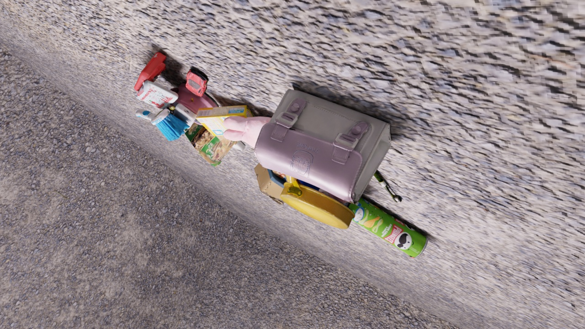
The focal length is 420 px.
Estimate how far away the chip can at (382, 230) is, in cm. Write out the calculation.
Opposite edges: (348, 204), (423, 250)
Actual size parallel to the image plane ≈ 23.8 cm
Apparent size = sqrt((423 - 348)^2 + (250 - 204)^2) = 88 px
Depth = focal length * actual size / apparent size = 420 * 23.8 / 88 = 113.6 cm
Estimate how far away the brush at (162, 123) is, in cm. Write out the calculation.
Opposite edges: (140, 109), (178, 138)
Actual size parallel to the image plane ≈ 13.1 cm
Apparent size = sqrt((178 - 140)^2 + (138 - 109)^2) = 48 px
Depth = focal length * actual size / apparent size = 420 * 13.1 / 48 = 114.6 cm
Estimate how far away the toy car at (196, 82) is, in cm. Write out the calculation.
Opposite edges: (186, 75), (206, 87)
Actual size parallel to the image plane ≈ 5.6 cm
Apparent size = sqrt((206 - 186)^2 + (87 - 75)^2) = 23 px
Depth = focal length * actual size / apparent size = 420 * 5.6 / 23 = 102.3 cm
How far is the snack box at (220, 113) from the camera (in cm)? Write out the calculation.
Opposite edges: (196, 119), (252, 115)
Actual size parallel to the image plane ≈ 13.7 cm
Apparent size = sqrt((252 - 196)^2 + (119 - 115)^2) = 56 px
Depth = focal length * actual size / apparent size = 420 * 13.7 / 56 = 102.8 cm
